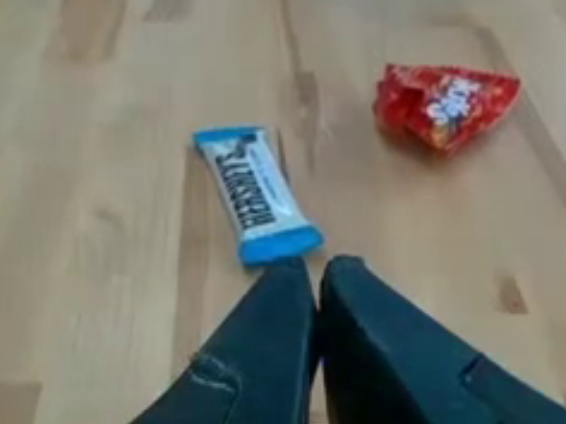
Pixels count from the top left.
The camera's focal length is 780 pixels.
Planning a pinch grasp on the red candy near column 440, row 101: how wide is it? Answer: 61 mm
